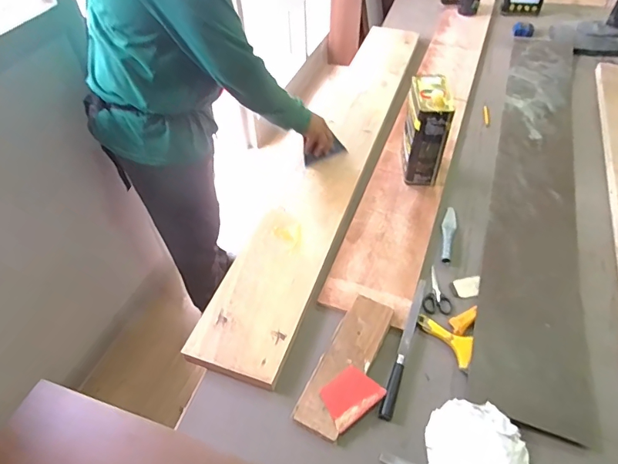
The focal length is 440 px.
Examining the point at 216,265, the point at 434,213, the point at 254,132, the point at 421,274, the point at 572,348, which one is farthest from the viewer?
the point at 254,132

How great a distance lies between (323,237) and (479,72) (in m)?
1.003

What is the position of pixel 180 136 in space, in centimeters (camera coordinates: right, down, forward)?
(-33.1, -24.6, 112.4)

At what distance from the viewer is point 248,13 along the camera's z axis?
2248mm

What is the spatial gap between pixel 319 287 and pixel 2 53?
89.8 cm

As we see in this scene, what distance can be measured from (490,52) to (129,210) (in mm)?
1502

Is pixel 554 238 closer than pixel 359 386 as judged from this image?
No

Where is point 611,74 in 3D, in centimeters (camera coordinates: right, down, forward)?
(107.6, -56.1, 154.9)

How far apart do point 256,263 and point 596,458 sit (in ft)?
2.454

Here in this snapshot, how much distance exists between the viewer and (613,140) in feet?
4.267

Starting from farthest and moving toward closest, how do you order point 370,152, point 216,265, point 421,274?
1. point 216,265
2. point 370,152
3. point 421,274

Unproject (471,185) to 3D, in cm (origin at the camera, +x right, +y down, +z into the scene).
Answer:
(46.2, -13.2, 123.4)

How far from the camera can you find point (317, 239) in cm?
107.8

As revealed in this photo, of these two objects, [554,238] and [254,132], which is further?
[254,132]

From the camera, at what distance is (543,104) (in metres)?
1.474

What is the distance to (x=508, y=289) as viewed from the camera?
0.977 m

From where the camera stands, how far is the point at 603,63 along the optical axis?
1590 millimetres

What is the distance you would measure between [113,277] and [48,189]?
393 millimetres

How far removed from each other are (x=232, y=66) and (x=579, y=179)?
39.24 inches

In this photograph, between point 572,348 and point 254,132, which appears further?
point 254,132

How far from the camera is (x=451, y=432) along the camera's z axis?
31.17 inches

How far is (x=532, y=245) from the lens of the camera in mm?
1068

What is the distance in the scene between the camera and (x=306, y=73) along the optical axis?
2.805m
